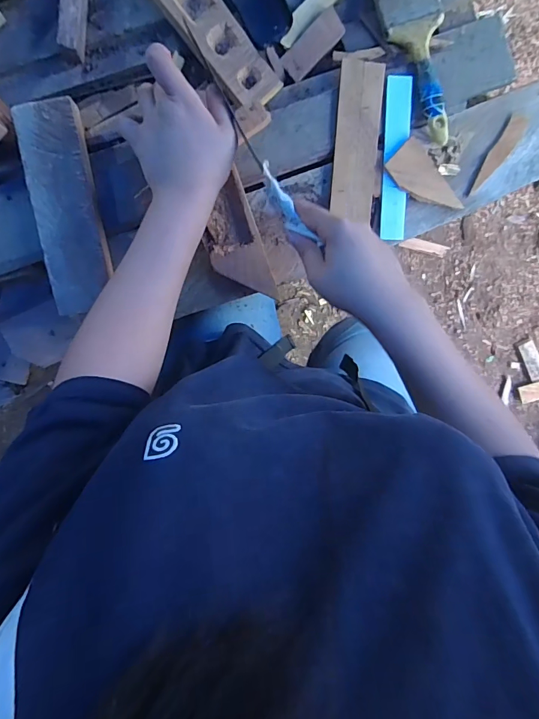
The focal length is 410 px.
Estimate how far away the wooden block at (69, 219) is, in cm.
45.2
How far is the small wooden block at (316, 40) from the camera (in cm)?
48.1
